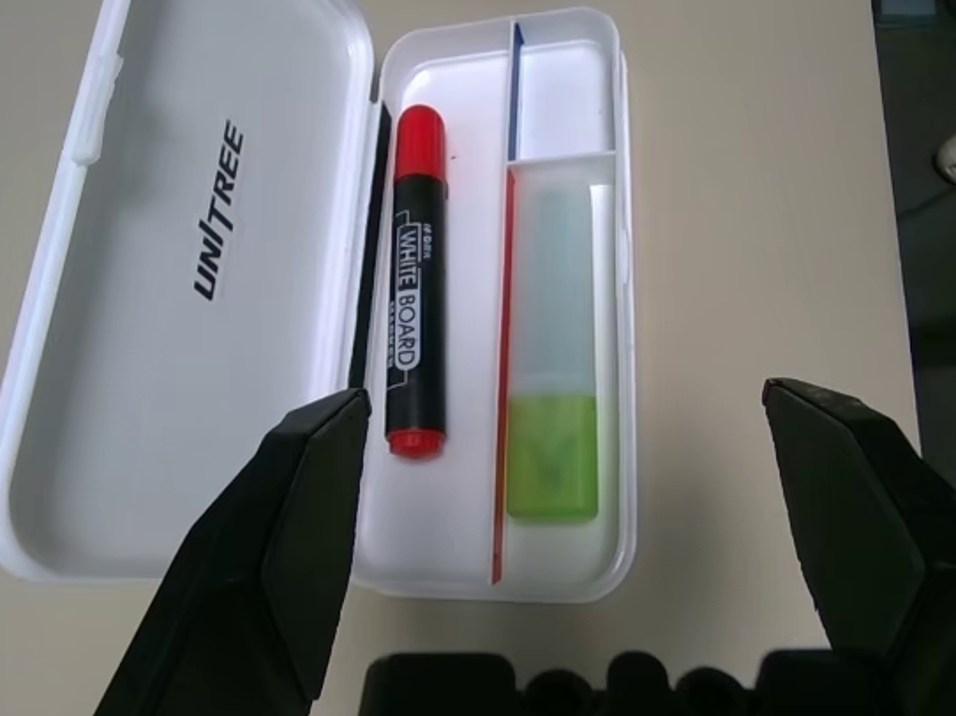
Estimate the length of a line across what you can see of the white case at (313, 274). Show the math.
Physical size ≈ 15.2 cm
Endpoints: (33, 263), (630, 288)
Size in the image = sqrt((630 - 33)^2 + (288 - 263)^2) = 598 px
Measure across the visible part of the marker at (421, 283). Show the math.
Physical size ≈ 1.6 cm
Endpoints: (392, 283), (443, 283)
Size in the image = 443 - 392 = 51 px
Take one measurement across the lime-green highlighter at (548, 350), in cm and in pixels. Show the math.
Physical size ≈ 2.5 cm
Endpoints: (510, 350), (593, 350)
Size in the image = 593 - 510 = 83 px
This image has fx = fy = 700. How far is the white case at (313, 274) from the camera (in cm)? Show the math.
Depth = focal length * physical size / size in the image = 700 * 15.2 / 598 = 17.8 cm
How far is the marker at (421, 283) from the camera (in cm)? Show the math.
Depth = focal length * physical size / size in the image = 700 * 1.6 / 51 = 22.0 cm
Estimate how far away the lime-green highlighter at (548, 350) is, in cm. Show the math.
Depth = focal length * physical size / size in the image = 700 * 2.5 / 83 = 21.1 cm
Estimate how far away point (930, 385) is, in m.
0.869
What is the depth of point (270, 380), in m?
0.198
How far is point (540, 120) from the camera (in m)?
0.242
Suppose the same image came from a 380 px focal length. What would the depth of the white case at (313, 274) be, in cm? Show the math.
Depth = focal length * physical size / size in the image = 380 * 15.2 / 598 = 9.7 cm
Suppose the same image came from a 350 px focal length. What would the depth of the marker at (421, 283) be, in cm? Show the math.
Depth = focal length * physical size / size in the image = 350 * 1.6 / 51 = 11.0 cm
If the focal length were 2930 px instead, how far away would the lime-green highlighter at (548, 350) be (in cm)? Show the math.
Depth = focal length * physical size / size in the image = 2930 * 2.5 / 83 = 88.3 cm
